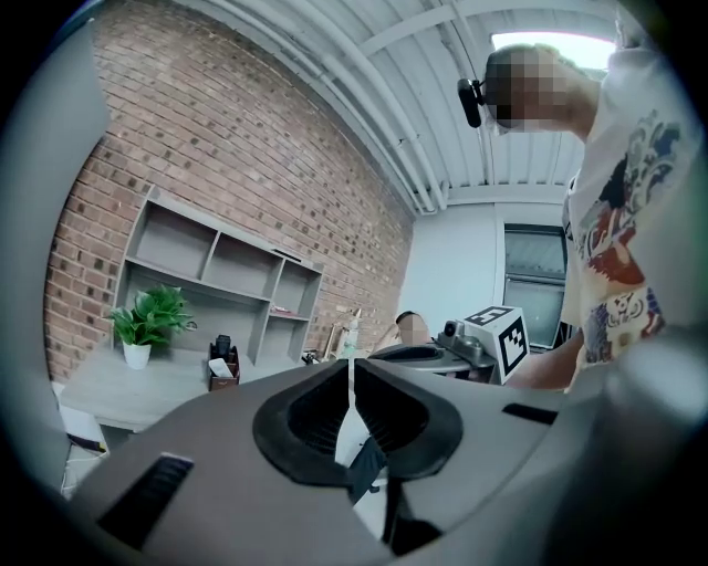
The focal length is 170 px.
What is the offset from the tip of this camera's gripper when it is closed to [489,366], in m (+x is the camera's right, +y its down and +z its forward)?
(0.130, 0.033, 0.020)

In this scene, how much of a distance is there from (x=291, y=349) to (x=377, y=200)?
1.47 meters

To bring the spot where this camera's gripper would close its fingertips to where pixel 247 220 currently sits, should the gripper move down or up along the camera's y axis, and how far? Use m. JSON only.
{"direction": "up", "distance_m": 0.355}

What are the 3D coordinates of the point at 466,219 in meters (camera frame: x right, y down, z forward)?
(1.445, -0.783, 1.810)

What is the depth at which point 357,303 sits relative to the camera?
144.3 cm

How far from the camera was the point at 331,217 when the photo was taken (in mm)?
1124

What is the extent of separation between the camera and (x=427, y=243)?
2050 mm

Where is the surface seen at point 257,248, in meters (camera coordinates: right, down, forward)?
(-0.427, -0.148, 0.686)

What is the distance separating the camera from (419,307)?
1.89m

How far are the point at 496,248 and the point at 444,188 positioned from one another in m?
0.98

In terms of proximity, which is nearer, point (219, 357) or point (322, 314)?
point (219, 357)

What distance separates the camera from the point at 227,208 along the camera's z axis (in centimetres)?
64.3

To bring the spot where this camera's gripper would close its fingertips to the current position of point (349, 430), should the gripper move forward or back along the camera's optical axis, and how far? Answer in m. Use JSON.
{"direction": "forward", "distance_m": 0.365}

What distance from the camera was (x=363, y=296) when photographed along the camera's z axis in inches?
58.77

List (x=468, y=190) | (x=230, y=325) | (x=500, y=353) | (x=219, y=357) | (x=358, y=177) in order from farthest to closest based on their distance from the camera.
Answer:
(x=468, y=190) > (x=358, y=177) > (x=230, y=325) > (x=219, y=357) > (x=500, y=353)

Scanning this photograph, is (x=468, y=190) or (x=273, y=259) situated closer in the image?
(x=273, y=259)

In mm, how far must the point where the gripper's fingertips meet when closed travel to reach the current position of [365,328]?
1533

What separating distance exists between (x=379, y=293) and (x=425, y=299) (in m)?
0.61

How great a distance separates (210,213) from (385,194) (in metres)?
1.54

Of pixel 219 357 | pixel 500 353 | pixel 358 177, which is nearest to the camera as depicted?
pixel 500 353

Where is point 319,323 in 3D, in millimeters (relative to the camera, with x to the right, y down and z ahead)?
(-234, 300, 1148)

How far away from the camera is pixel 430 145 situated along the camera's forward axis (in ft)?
4.55

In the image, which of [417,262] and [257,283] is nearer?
[257,283]

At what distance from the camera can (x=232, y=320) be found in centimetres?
70.8

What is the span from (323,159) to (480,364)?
1.31 meters

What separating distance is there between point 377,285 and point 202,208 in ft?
4.83

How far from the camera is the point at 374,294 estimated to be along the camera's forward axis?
63.94 inches
